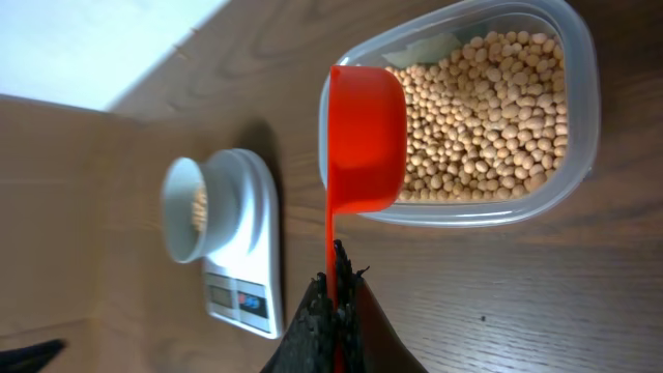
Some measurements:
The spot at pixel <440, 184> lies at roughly 20 cm from the camera.
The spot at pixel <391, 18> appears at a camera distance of 30 cm.
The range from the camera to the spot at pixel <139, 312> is 72 cm.
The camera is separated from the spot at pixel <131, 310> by 76 cm.
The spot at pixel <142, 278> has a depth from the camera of 71 cm.
